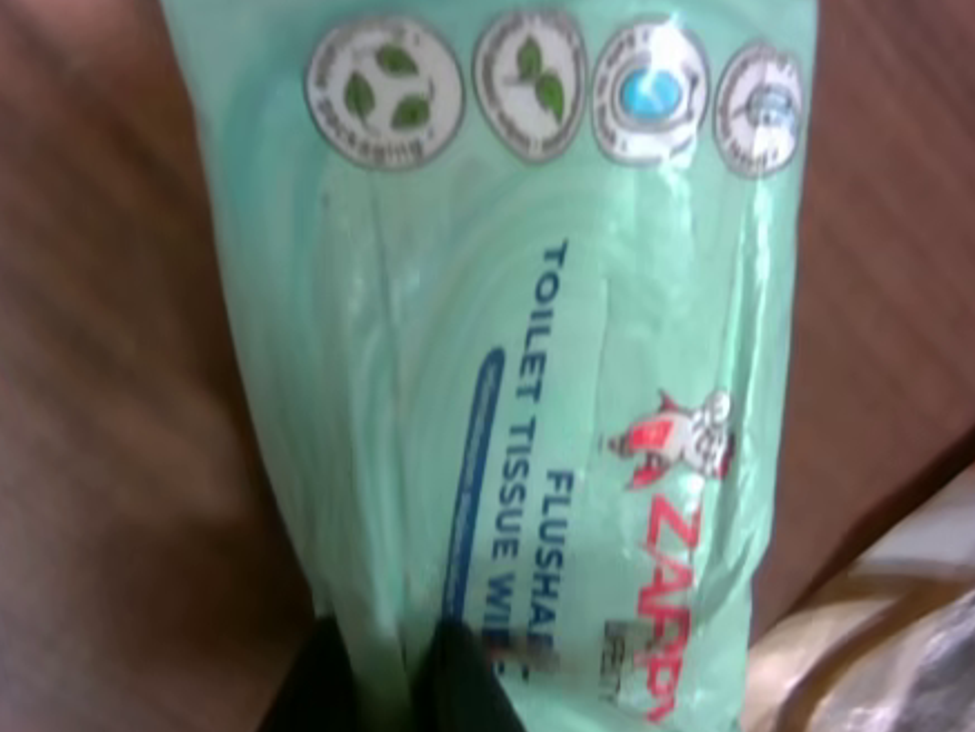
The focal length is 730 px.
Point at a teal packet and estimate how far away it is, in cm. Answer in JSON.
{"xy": [505, 159], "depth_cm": 8.0}
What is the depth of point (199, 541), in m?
0.10
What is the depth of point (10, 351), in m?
0.09
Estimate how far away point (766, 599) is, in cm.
13.5
